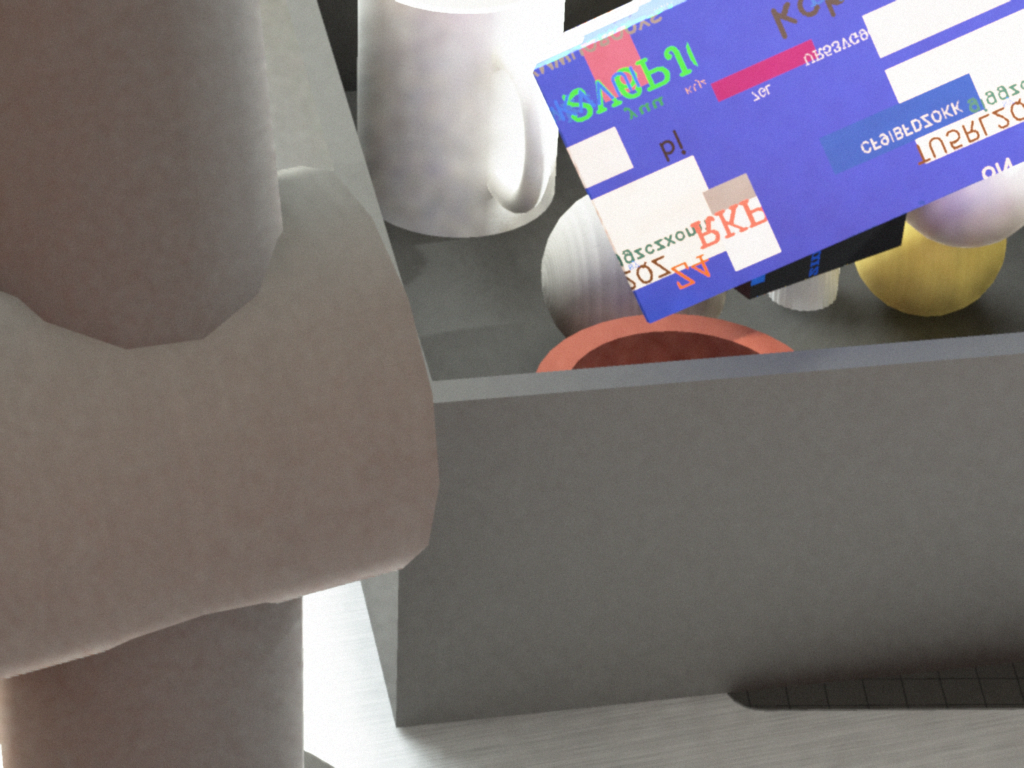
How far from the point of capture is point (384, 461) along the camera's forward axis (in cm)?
64.6

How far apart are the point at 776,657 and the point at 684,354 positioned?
5.04 inches

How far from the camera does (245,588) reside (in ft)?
2.137

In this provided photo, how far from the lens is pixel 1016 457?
0.847 meters

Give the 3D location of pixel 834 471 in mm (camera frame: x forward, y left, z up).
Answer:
(836, -95, -26)

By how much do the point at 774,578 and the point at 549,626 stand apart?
7.0 centimetres

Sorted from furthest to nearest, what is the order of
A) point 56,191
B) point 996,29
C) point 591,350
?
point 591,350 → point 996,29 → point 56,191

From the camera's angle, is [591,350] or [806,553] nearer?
[806,553]

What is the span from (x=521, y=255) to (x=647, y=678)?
0.254 m

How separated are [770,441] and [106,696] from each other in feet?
0.781

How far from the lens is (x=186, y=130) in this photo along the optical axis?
610 millimetres

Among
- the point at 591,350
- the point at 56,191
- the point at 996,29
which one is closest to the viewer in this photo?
the point at 56,191

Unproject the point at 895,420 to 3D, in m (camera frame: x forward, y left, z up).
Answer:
(0.830, -0.112, -0.011)

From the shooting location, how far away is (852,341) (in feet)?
3.404

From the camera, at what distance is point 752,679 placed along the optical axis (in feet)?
2.880

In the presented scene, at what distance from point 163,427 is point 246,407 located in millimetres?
20

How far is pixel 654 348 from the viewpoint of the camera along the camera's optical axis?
3.136ft

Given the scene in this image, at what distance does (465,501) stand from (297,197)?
6.96 inches

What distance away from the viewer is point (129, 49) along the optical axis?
0.598 meters

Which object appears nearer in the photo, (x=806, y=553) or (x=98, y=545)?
(x=98, y=545)

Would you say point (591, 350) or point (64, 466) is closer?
point (64, 466)

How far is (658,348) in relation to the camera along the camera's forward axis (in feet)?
3.136

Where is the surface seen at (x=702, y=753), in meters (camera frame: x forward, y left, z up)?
(0.857, -0.058, -0.112)
